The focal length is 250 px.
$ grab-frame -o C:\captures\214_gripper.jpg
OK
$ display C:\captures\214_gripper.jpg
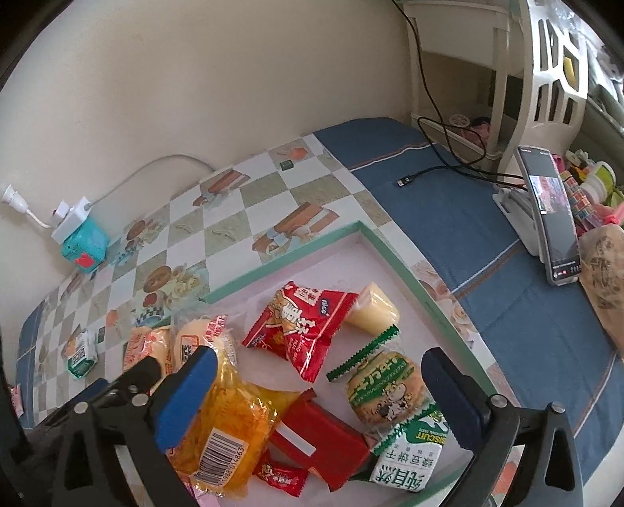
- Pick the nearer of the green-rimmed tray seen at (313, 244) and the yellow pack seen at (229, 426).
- The yellow pack
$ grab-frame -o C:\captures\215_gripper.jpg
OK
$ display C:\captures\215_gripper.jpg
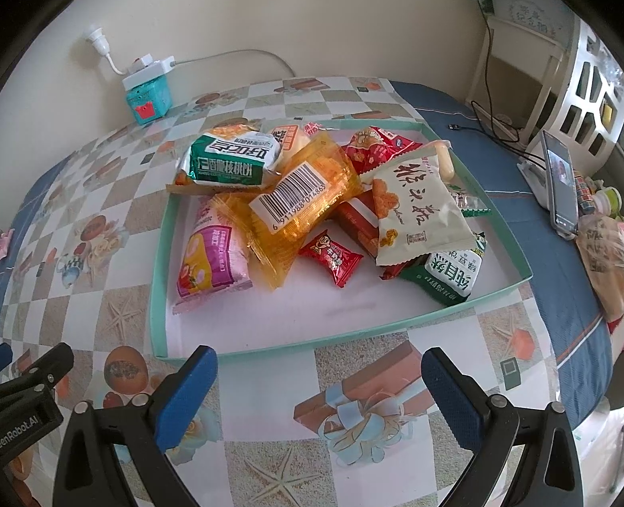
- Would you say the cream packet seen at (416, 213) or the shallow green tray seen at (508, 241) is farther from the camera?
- The shallow green tray
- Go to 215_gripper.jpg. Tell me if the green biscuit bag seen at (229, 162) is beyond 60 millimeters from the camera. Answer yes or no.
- Yes
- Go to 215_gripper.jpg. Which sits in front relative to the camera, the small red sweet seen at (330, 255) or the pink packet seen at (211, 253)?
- The pink packet
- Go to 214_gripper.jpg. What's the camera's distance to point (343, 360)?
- About 183 millimeters
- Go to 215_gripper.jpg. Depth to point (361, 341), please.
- About 155 millimeters
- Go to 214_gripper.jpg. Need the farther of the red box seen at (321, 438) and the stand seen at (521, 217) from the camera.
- The stand
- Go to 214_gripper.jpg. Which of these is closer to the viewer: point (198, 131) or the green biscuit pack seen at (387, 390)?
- The green biscuit pack seen at (387, 390)
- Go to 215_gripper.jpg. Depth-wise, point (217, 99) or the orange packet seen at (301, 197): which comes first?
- The orange packet seen at (301, 197)
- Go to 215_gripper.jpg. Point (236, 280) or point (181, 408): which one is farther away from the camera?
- Point (236, 280)
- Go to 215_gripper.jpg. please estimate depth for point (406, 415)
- About 123 millimeters
